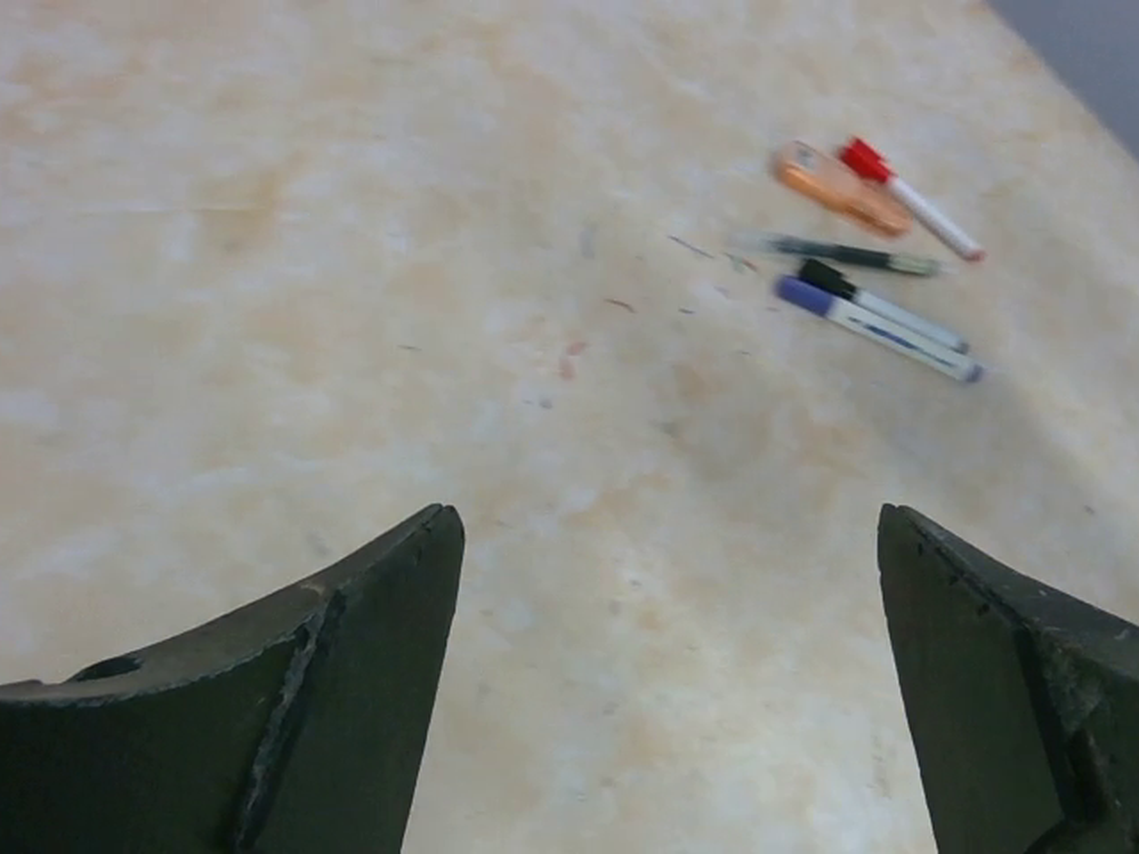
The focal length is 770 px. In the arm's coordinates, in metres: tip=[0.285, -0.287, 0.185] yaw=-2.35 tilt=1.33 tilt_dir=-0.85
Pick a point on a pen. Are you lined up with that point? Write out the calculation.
Pen: pixel (821, 303)
Where the gripper would land, going straight down: (536, 662)
Offset right in the picture ≈ 0.131 m
Offset up in the picture ≈ 0.187 m
Picture right, in the arm's axes = (cos(yaw), sin(yaw)) = (cos(-2.35), sin(-2.35)) = (-0.703, -0.711)
Picture up, in the arm's axes = (-sin(yaw), cos(yaw)) = (0.711, -0.703)
Move = offset right × picture right + offset up × picture up = 0.131 × (-0.703, -0.711) + 0.187 × (0.711, -0.703) = (0.041, -0.225) m
New position = tip + move = (0.285, -0.287) + (0.041, -0.225) = (0.326, -0.512) m
Length of the move = √(0.041² + (-0.225)²) = 0.229 m
Lined up (within 0.02 m)? 0.229 ≥ 0.02, so no
